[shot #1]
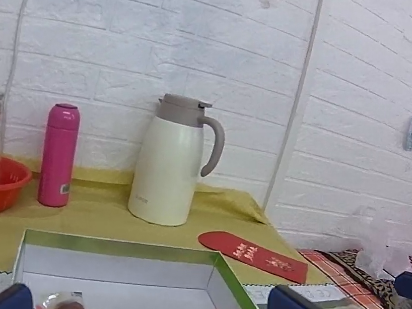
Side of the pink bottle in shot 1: left.
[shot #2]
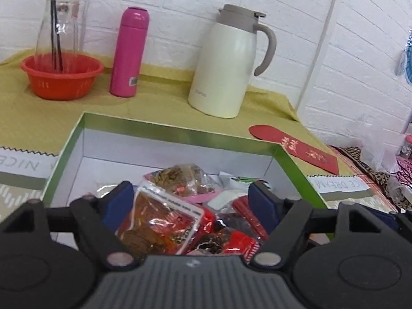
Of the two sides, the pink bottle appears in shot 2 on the left.
